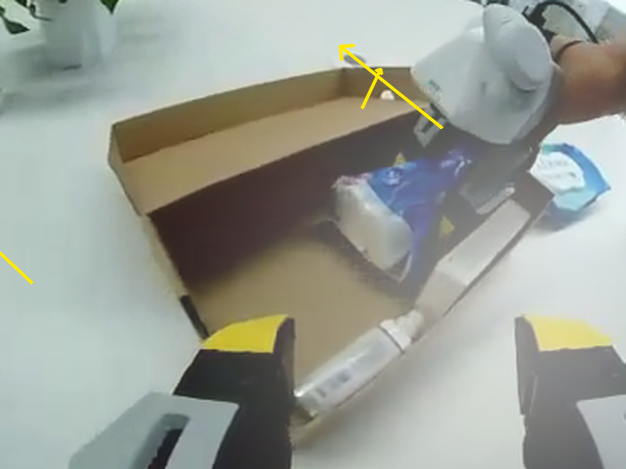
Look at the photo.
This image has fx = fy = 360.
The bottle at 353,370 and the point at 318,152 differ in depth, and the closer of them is the bottle at 353,370.
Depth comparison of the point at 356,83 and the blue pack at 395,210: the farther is the point at 356,83.
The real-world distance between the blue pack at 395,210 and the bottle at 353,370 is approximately 118 millimeters.
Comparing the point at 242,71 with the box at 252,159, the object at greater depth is the point at 242,71.
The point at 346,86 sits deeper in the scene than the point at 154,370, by 191 millimeters.
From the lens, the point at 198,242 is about 255 millimeters away.
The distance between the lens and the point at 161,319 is 259 millimeters.
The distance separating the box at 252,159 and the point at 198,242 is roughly 73 millimeters.
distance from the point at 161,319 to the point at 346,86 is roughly 346 millimeters
